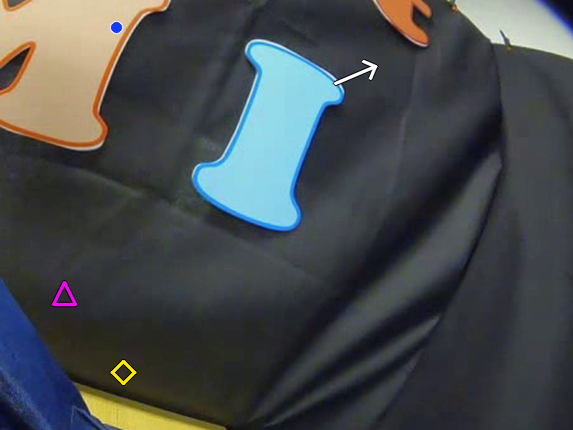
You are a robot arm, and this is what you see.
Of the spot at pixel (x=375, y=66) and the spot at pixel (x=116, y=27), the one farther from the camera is the spot at pixel (x=375, y=66).
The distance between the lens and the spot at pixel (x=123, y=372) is 50 cm.
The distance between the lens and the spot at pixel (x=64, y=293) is 45 cm.
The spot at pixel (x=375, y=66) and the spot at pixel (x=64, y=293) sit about 66 cm from each other.
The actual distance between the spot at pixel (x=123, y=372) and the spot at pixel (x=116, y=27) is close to 54 cm.
